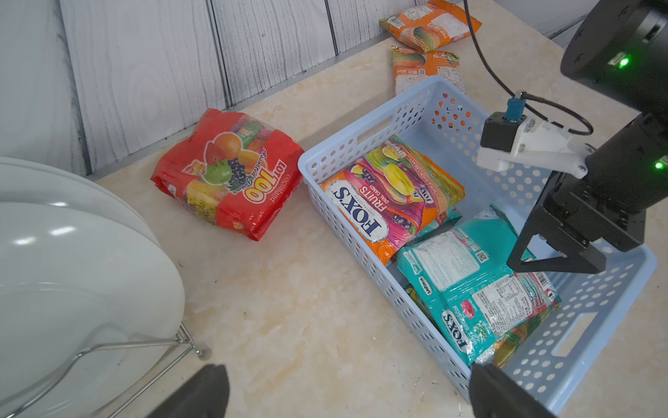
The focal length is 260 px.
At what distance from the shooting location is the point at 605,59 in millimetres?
149

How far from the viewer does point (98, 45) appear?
320 mm

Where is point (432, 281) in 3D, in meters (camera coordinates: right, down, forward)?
(0.106, 0.073, 0.277)

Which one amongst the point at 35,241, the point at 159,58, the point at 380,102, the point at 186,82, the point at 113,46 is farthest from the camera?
the point at 380,102

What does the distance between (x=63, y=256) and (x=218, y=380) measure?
0.16 metres

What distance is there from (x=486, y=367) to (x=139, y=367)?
289 mm

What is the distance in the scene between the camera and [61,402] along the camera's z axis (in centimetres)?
19.9

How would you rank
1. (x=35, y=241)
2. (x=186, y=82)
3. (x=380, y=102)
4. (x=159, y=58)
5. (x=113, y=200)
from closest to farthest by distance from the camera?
(x=35, y=241)
(x=113, y=200)
(x=159, y=58)
(x=186, y=82)
(x=380, y=102)

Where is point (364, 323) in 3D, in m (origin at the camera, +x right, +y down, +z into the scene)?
(0.037, 0.127, 0.308)

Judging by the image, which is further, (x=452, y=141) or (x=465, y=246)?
(x=452, y=141)

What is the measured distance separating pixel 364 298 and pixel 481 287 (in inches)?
5.13

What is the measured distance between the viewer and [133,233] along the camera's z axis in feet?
0.67

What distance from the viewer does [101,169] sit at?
39.9 cm

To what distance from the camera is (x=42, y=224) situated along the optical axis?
0.17 m

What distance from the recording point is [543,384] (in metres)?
0.23

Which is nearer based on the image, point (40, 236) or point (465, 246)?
point (40, 236)

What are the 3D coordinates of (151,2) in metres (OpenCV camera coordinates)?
(-0.213, -0.226, 0.324)

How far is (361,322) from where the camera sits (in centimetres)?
30.8

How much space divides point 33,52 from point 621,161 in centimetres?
55.1

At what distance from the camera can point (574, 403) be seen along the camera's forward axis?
0.28 meters

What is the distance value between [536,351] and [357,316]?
193mm

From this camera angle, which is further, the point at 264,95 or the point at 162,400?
the point at 264,95

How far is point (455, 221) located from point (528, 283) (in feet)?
0.35
